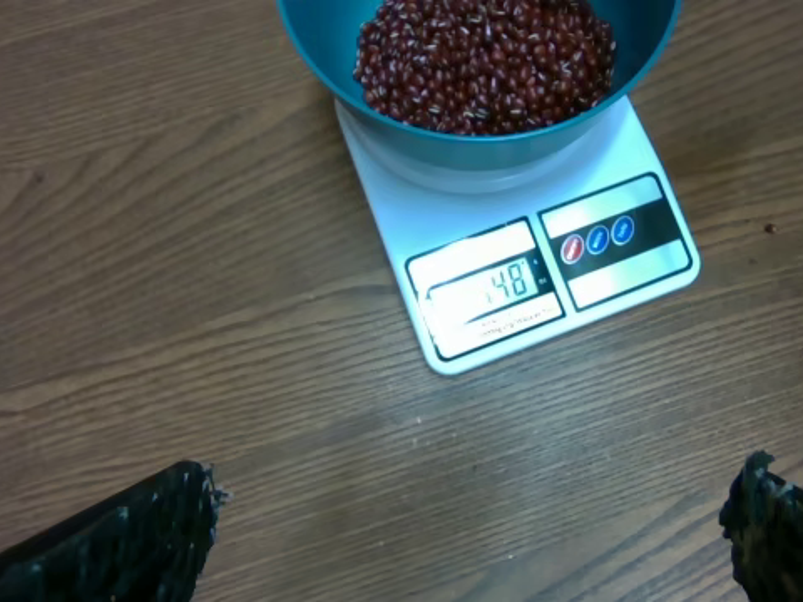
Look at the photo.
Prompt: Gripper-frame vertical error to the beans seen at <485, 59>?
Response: up 6.2 cm

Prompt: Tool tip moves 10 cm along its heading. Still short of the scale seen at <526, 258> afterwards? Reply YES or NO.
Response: YES

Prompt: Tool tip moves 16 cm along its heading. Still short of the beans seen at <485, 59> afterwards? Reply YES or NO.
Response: YES

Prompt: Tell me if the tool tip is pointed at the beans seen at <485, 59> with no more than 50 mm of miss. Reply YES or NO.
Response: NO

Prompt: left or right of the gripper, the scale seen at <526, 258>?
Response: right

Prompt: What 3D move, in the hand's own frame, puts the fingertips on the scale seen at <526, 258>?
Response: right 2.4 cm, then down 3.1 cm, then forward 19.0 cm

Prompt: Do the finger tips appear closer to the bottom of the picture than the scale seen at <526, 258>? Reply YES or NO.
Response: YES

